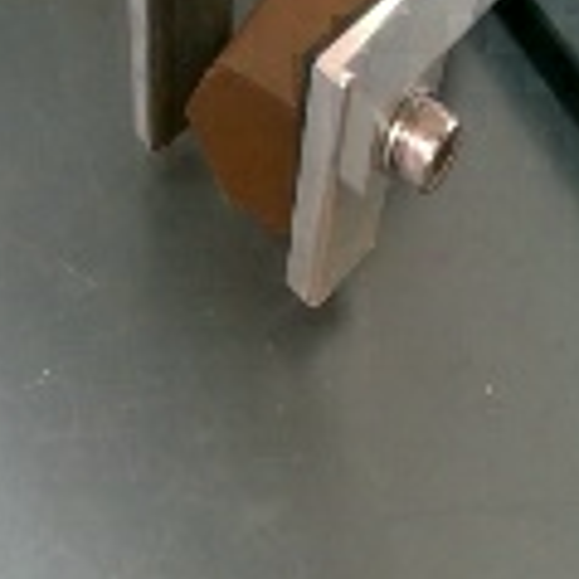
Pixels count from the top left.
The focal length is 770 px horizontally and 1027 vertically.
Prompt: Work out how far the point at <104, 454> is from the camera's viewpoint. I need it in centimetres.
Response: About 12.8 centimetres.

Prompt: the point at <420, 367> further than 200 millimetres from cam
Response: no

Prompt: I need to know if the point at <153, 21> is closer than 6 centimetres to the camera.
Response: no

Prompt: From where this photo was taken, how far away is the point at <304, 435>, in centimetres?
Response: About 13.6 centimetres.

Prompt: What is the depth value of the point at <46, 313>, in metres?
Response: Roughly 0.140 metres.

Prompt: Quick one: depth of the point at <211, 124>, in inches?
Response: I'd say 5.8 inches.

